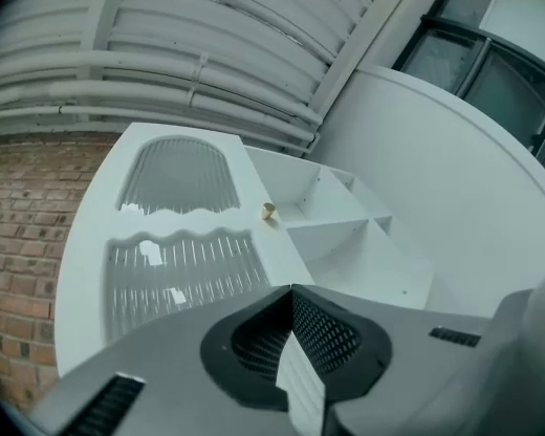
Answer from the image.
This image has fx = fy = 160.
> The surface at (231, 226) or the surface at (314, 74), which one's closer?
the surface at (231, 226)
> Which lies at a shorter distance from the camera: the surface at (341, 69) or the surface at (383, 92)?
the surface at (383, 92)
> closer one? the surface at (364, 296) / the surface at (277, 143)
the surface at (364, 296)
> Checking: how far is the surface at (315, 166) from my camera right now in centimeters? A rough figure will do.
about 65 centimeters
